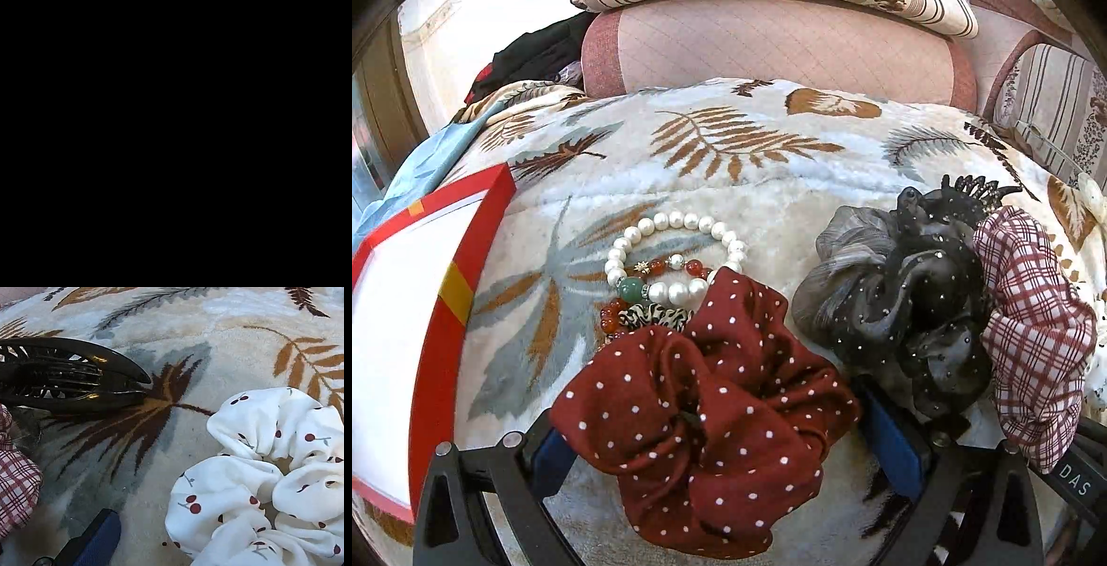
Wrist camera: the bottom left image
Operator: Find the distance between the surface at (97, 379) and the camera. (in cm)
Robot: 14.4 centimetres.
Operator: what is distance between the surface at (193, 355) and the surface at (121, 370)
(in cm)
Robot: 6.1 centimetres.
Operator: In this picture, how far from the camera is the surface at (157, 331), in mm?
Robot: 213 millimetres.
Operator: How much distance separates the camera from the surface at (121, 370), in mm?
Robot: 150 millimetres.
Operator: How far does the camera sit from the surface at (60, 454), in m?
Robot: 0.137 metres.
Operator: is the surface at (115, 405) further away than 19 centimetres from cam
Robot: Nope.
